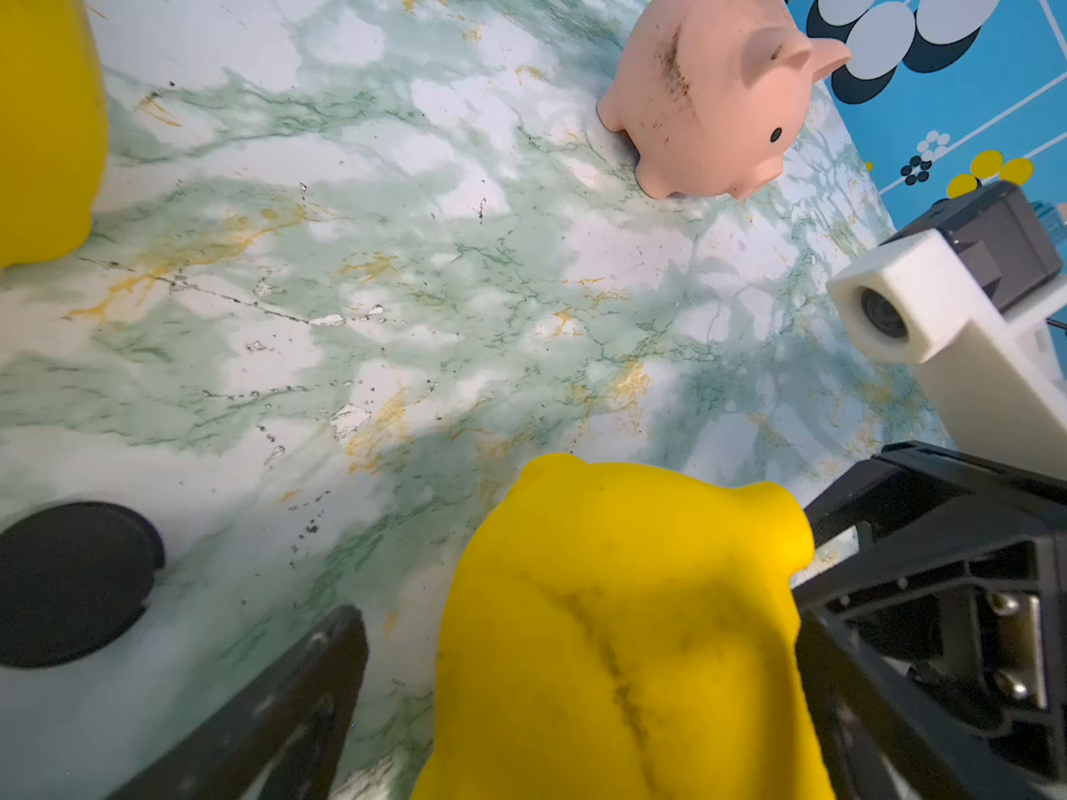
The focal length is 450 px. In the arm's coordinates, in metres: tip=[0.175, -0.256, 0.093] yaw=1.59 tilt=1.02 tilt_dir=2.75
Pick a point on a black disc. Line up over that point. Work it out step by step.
Black disc: at (55, 585)
Going straight down, the gripper lands at: (446, 616)
Offset right in the image ≈ -0.100 m
Offset up in the image ≈ 0.008 m
Image right, in the arm's axes = (cos(yaw), sin(yaw)) = (cos(1.59), sin(1.59)) = (-0.019, 1.000)
Image up, in the arm's axes = (-sin(yaw), cos(yaw)) = (-1.000, -0.019)
Move = offset right · image right + offset up · image up = -0.100 · (-0.019, 1.000) + 0.008 · (-1.000, -0.019) = (-0.006, -0.100) m
Target = tip + move = (0.175, -0.256) + (-0.006, -0.100) = (0.169, -0.356) m
Length of the move = √((-0.006)² + (-0.100)²) = 0.100 m
Lined up to begin with (within 0.02 m)? 0.100 ≥ 0.02, so no
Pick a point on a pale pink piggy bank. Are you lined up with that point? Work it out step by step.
Pale pink piggy bank: at (721, 68)
Going straight down, the gripper lands at: (446, 616)
Offset right in the image ≈ 0.084 m
Offset up in the image ≈ 0.233 m
Image right, in the arm's axes = (cos(yaw), sin(yaw)) = (cos(1.59), sin(1.59)) = (-0.019, 1.000)
Image up, in the arm's axes = (-sin(yaw), cos(yaw)) = (-1.000, -0.019)
Move = offset right · image right + offset up · image up = 0.084 · (-0.019, 1.000) + 0.233 · (-1.000, -0.019) = (-0.235, 0.080) m
Target = tip + move = (0.175, -0.256) + (-0.235, 0.080) = (-0.060, -0.176) m
Length of the move = √((-0.235)² + 0.080²) = 0.248 m
Lined up (within 0.02 m)? 0.248 ≥ 0.02, so no
